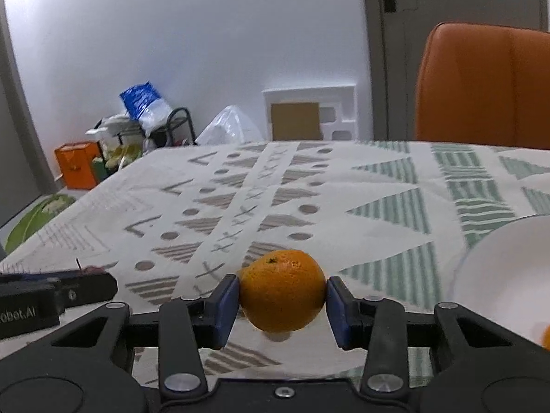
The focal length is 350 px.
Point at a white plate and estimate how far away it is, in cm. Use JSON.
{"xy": [512, 279], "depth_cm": 19.3}
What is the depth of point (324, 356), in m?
0.193
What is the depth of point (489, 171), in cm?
34.5
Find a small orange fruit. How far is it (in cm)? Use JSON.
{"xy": [283, 287], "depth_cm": 12.2}
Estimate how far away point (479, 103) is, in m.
0.579
